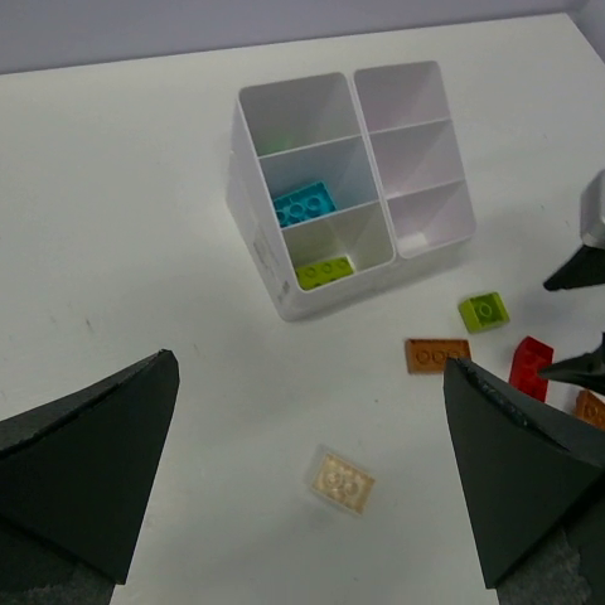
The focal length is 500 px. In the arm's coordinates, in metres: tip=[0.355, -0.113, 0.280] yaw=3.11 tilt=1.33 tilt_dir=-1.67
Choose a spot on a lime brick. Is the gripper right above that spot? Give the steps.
Lime brick: pixel (325, 271)
Where the gripper would land: (229, 469)
Gap right in the image ≈ 0.068 m
Gap up in the image ≈ 0.172 m
Image right, in the arm's axes = (cos(yaw), sin(yaw)) = (cos(3.11), sin(3.11)) = (-1.000, 0.032)
Image up, in the arm's axes = (-sin(yaw), cos(yaw)) = (-0.032, -1.000)
Move = gap right * image right + gap up * image up = 0.068 * (-1.000, 0.032) + 0.172 * (-0.032, -1.000) = (-0.074, -0.170) m
Goal = tip + move = (0.355, -0.113) + (-0.074, -0.170) = (0.281, -0.283) m
Length of the move = sqrt((-0.074)^2 + (-0.170)^2) = 0.185 m
Lined up (within 0.02 m)? 0.185 >= 0.02, so no
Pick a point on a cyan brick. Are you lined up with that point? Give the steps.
Cyan brick: pixel (305, 202)
Where the gripper would land: (229, 469)
Gap right in the image ≈ 0.037 m
Gap up in the image ≈ 0.211 m
Image right, in the arm's axes = (cos(yaw), sin(yaw)) = (cos(3.11), sin(3.11)) = (-1.000, 0.032)
Image up, in the arm's axes = (-sin(yaw), cos(yaw)) = (-0.032, -1.000)
Move = gap right * image right + gap up * image up = 0.037 * (-1.000, 0.032) + 0.211 * (-0.032, -1.000) = (-0.044, -0.210) m
Goal = tip + move = (0.355, -0.113) + (-0.044, -0.210) = (0.311, -0.323) m
Length of the move = sqrt((-0.044)^2 + (-0.210)^2) = 0.215 m
Lined up (within 0.02 m)? 0.215 >= 0.02, so no
